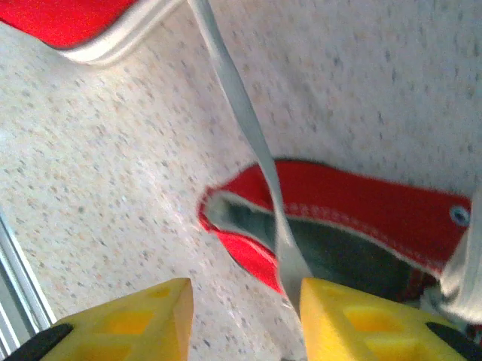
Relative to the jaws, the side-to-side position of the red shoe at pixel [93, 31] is 8.8 cm to the left.
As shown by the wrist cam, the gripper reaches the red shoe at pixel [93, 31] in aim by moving up.
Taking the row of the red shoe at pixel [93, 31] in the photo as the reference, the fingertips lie below it.
